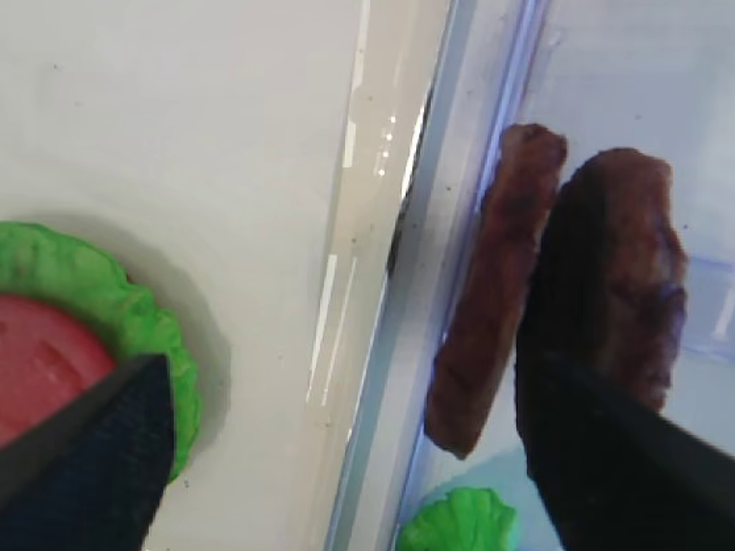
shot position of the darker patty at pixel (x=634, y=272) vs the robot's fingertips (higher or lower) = higher
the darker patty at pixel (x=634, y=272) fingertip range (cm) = 6.2
